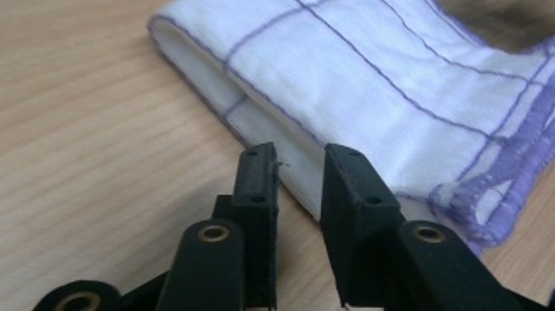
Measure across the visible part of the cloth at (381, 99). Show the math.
True span: about 14.4 cm
Endpoints: (173, 4), (539, 172)
Apparent span = sqrt((539 - 173)^2 + (172 - 4)^2) = 403 px
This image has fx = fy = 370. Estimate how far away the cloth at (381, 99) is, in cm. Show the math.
Depth = focal length * true span / apparent span = 370 * 14.4 / 403 = 13.2 cm
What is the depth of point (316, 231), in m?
0.124
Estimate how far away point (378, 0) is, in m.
0.167
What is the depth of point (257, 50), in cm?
12.8
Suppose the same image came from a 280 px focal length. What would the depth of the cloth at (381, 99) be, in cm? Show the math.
Depth = focal length * true span / apparent span = 280 * 14.4 / 403 = 10.0 cm
